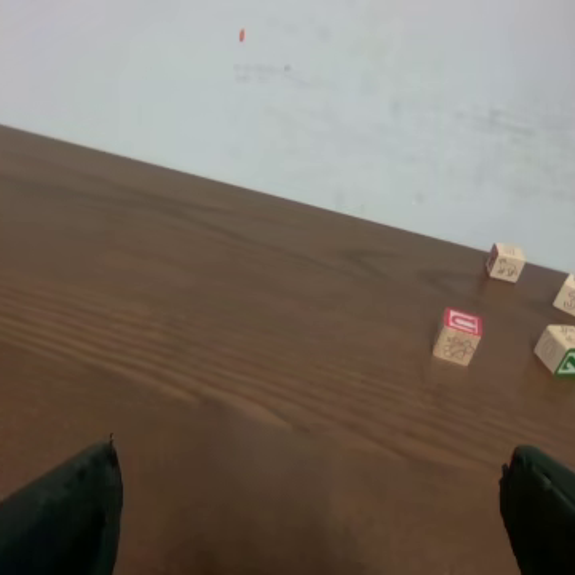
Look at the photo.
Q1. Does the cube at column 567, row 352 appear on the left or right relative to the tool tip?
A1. right

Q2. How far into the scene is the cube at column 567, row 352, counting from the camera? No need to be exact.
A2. 16 inches

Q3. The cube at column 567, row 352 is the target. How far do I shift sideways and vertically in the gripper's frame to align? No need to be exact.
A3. 8 inches to the right, 6 inches down

